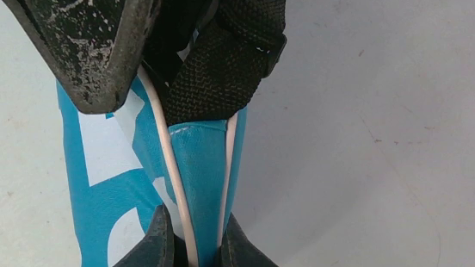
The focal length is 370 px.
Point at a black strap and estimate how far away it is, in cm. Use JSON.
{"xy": [231, 61], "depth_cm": 9.8}
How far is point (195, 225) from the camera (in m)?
0.10
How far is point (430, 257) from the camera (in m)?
0.36
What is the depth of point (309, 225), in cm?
33.8
